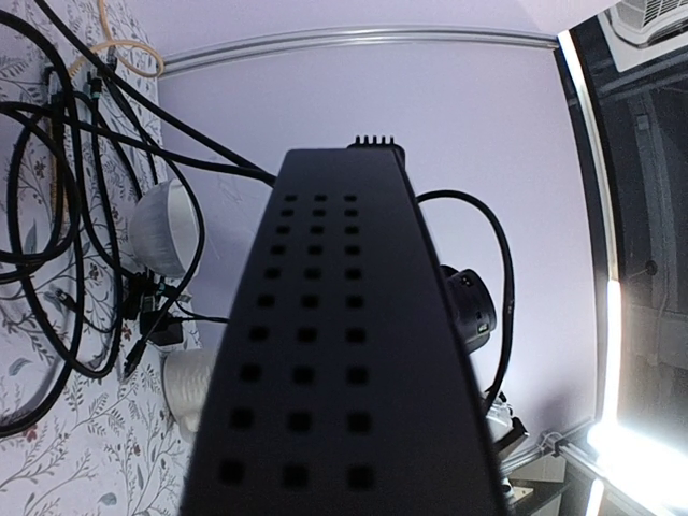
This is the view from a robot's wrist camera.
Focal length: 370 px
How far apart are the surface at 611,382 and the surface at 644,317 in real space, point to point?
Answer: 48.9 cm.
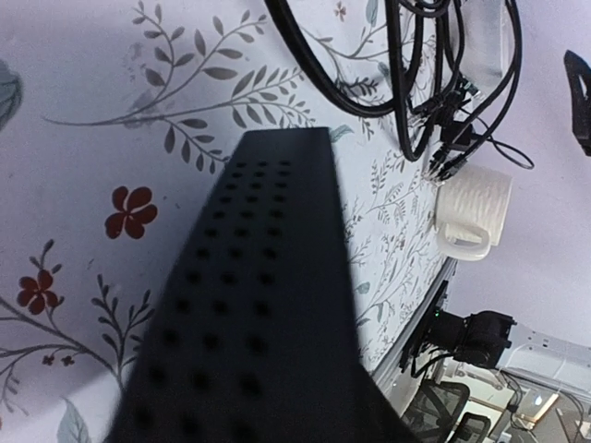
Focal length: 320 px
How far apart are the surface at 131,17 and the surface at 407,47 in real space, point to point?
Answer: 20.0 cm.
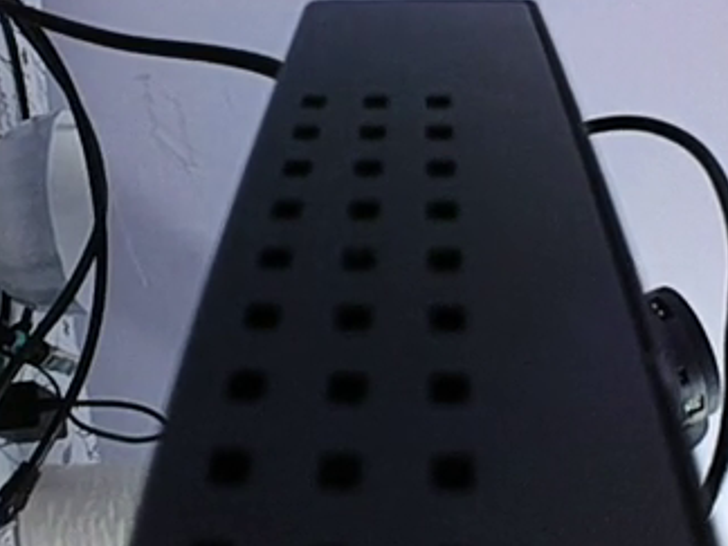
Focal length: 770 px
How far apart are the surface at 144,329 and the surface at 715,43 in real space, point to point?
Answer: 64.3 cm.
